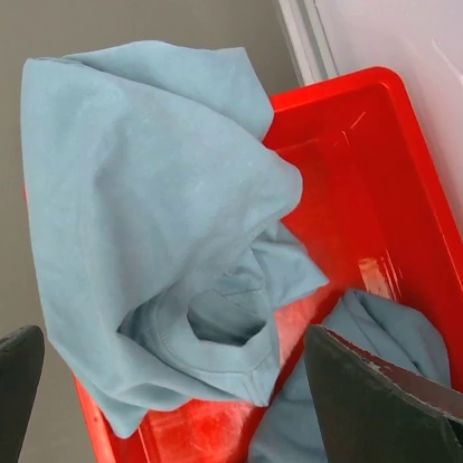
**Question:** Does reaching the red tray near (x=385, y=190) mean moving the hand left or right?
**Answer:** Right!

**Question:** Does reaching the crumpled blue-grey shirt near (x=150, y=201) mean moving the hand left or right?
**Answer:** Left!

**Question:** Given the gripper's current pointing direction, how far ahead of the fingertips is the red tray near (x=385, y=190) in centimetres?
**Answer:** 20.3 centimeters along the approach axis.

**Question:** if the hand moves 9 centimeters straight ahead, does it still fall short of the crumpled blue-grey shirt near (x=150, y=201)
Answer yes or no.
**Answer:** Yes

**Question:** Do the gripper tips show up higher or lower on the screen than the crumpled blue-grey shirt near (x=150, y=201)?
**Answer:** In the picture, the gripper tips appear lower than the crumpled blue-grey shirt near (x=150, y=201).

